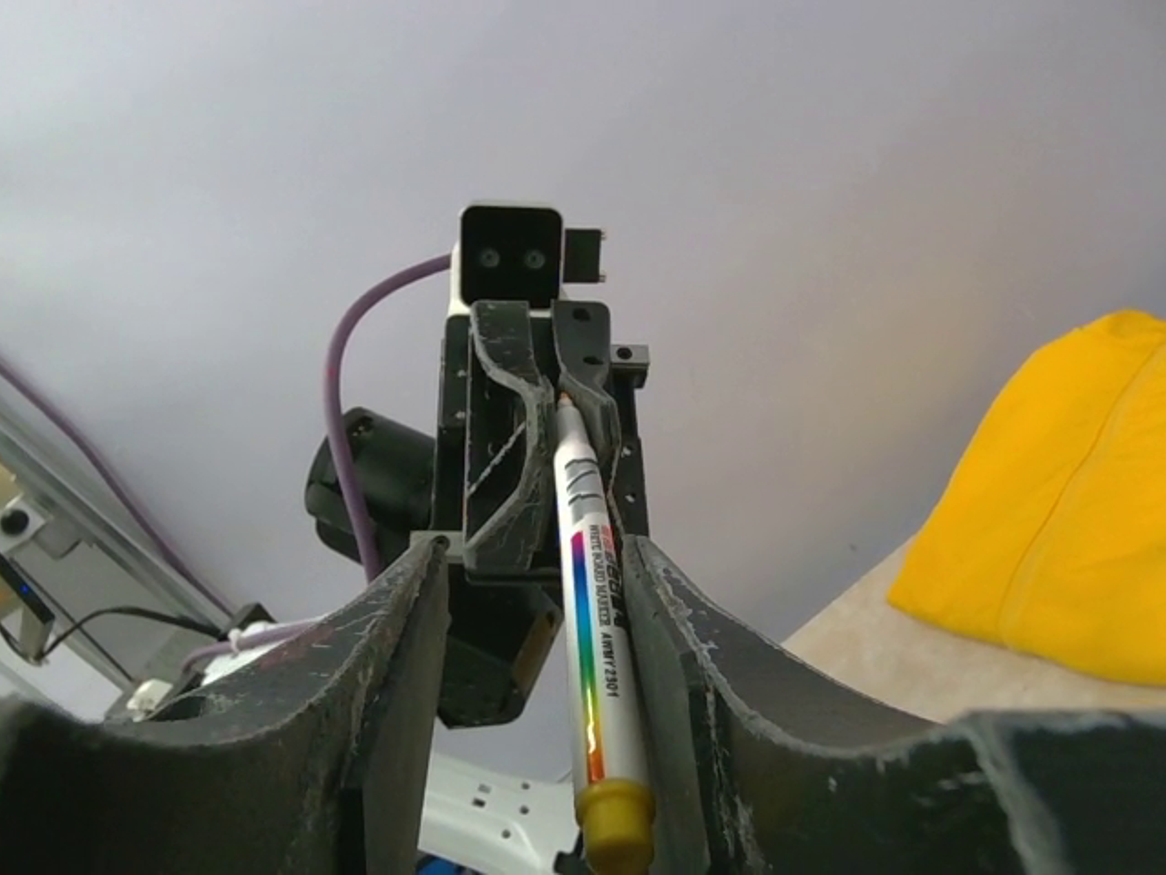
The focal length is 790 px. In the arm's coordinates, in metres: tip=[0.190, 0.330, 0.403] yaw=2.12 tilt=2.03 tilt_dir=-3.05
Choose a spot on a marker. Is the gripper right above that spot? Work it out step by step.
Marker: pixel (611, 793)
Where the gripper would land: (555, 573)
Offset right in the picture ≈ -0.001 m
Offset up in the picture ≈ -0.051 m
Picture right, in the arm's axes = (cos(yaw), sin(yaw)) = (cos(2.12), sin(2.12)) = (-0.522, 0.853)
Picture up, in the arm's axes = (-sin(yaw), cos(yaw)) = (-0.853, -0.522)
Move = offset right × picture right + offset up × picture up = -0.001 × (-0.522, 0.853) + (-0.051) × (-0.853, -0.522) = (0.044, 0.026) m
Goal = tip + move = (0.190, 0.330) + (0.044, 0.026) = (0.234, 0.356) m
Distance to move = √(0.044² + 0.026²) = 0.051 m
Lined up (within 0.02 m)? 0.051 ≥ 0.02, so no
